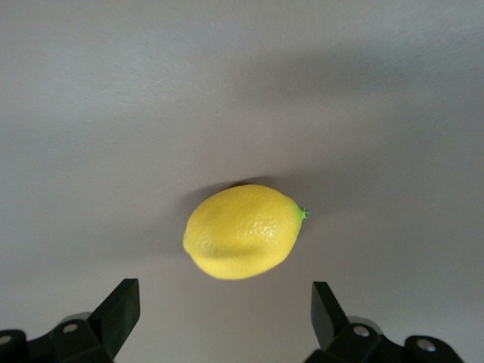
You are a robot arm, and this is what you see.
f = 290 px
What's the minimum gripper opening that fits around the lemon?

Approx. 7.2cm

